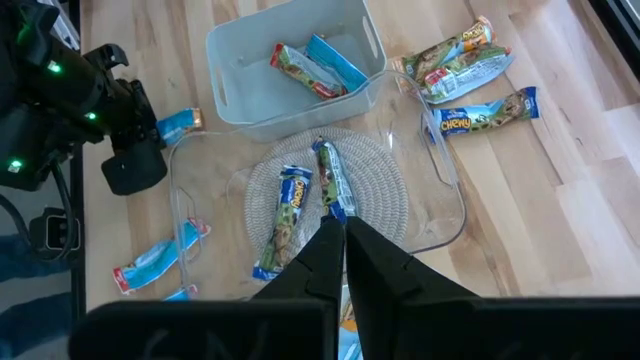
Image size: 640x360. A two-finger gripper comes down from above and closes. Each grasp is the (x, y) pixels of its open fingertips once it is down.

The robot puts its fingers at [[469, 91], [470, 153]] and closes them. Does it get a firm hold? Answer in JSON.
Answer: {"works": true}

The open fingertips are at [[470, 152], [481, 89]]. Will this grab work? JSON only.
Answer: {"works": true}

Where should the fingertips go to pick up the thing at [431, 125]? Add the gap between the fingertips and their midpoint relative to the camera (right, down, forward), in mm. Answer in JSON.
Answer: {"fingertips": [[476, 99], [490, 139]], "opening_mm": 54, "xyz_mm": [198, -70, 389]}

